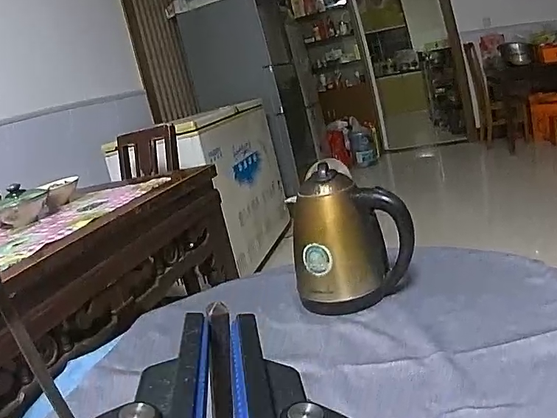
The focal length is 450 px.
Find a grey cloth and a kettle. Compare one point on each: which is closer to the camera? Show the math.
Grey cloth: at (486, 351), depth ≈ 48.4 cm
Kettle: at (339, 248), depth ≈ 67.7 cm
Compare the depths: 48.4 < 67.7
Closer: grey cloth
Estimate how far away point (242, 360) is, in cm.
10.2
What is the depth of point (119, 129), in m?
2.55
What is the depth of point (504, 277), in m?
0.63
